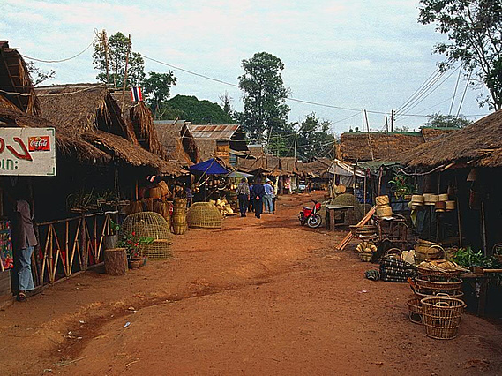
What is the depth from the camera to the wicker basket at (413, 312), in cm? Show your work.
Opposite edges: (413, 298), (416, 323)
Real size across the view ≈ 37.7 cm
Size in pixels = √((416 - 413)² + (323 - 298)²) = 25 px
Focal length ≈ 520 px
Depth = focal length × real size / size in pixels = 520 × 37.7 / 25 = 784.2 cm
